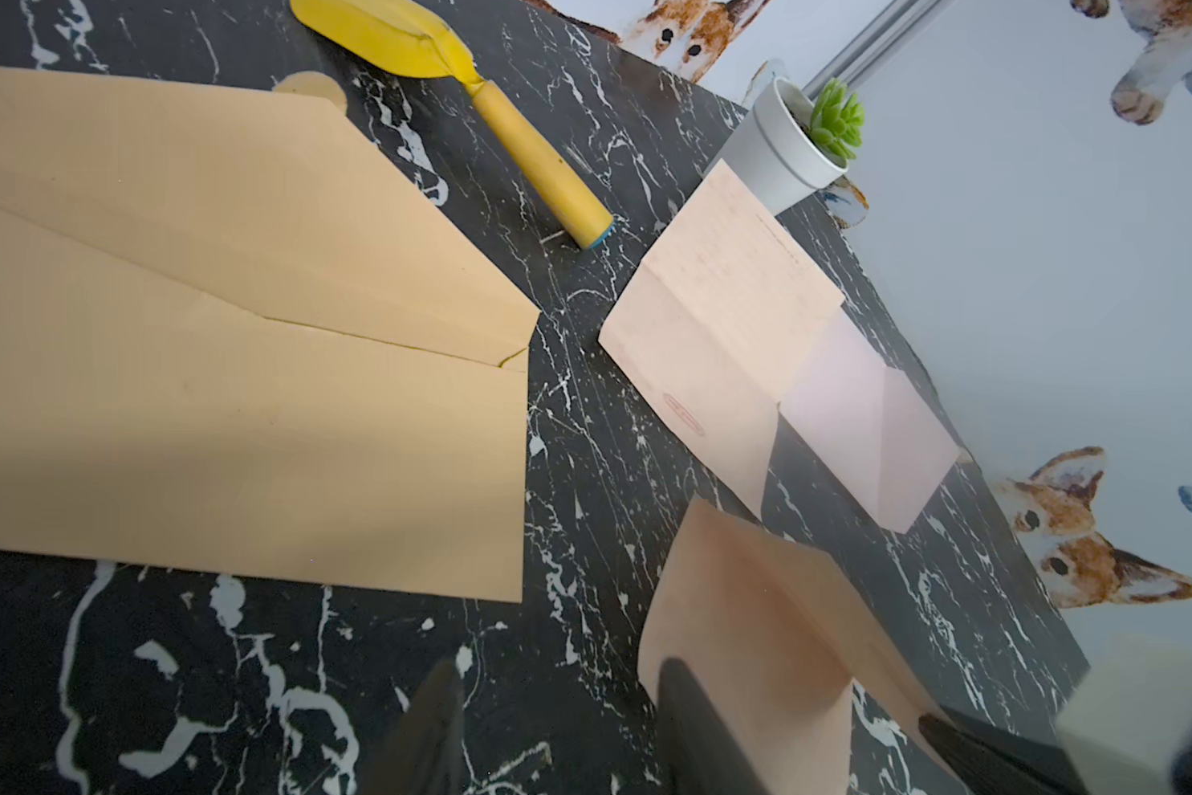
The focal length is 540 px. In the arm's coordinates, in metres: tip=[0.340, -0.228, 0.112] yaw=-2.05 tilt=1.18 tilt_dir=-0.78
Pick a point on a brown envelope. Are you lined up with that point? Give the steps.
Brown envelope: pixel (733, 588)
Going straight down, the gripper lands at: (373, 730)
Error right in the image ≈ 0.168 m
Error up in the image ≈ 0.063 m
Image right, in the arm's axes = (cos(yaw), sin(yaw)) = (cos(-2.05), sin(-2.05)) = (-0.461, -0.887)
Image up, in the arm's axes = (-sin(yaw), cos(yaw)) = (0.887, -0.461)
Move = error right × image right + error up × image up = 0.168 × (-0.461, -0.887) + 0.063 × (0.887, -0.461) = (-0.022, -0.178) m
Target = tip + move = (0.340, -0.228) + (-0.022, -0.178) = (0.318, -0.406) m
Distance to move = √((-0.022)² + (-0.178)²) = 0.179 m
Lined up (within 0.02 m)? 0.179 ≥ 0.02, so no
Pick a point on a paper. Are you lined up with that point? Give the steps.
Paper: pixel (165, 340)
Going straight down, the gripper lands at: (373, 730)
Error right in the image ≈ -0.089 m
Error up in the image ≈ 0.097 m
Image right, in the arm's axes = (cos(yaw), sin(yaw)) = (cos(-2.05), sin(-2.05)) = (-0.461, -0.887)
Image up, in the arm's axes = (-sin(yaw), cos(yaw)) = (0.887, -0.461)
Move = error right × image right + error up × image up = -0.089 × (-0.461, -0.887) + 0.097 × (0.887, -0.461) = (0.127, 0.034) m
Target = tip + move = (0.340, -0.228) + (0.127, 0.034) = (0.467, -0.194) m
Distance to move = √(0.127² + 0.034²) = 0.131 m
Lined up (within 0.02 m)? 0.131 ≥ 0.02, so no
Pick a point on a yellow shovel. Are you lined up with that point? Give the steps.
Yellow shovel: pixel (358, 12)
Going straight down, the gripper lands at: (373, 730)
Error right in the image ≈ -0.076 m
Error up in the image ≈ 0.284 m
Image right, in the arm's axes = (cos(yaw), sin(yaw)) = (cos(-2.05), sin(-2.05)) = (-0.461, -0.887)
Image up, in the arm's axes = (-sin(yaw), cos(yaw)) = (0.887, -0.461)
Move = error right × image right + error up × image up = -0.076 × (-0.461, -0.887) + 0.284 × (0.887, -0.461) = (0.287, -0.064) m
Target = tip + move = (0.340, -0.228) + (0.287, -0.064) = (0.627, -0.292) m
Distance to move = √(0.287² + (-0.064)²) = 0.294 m
Lined up (within 0.02 m)? 0.294 ≥ 0.02, so no
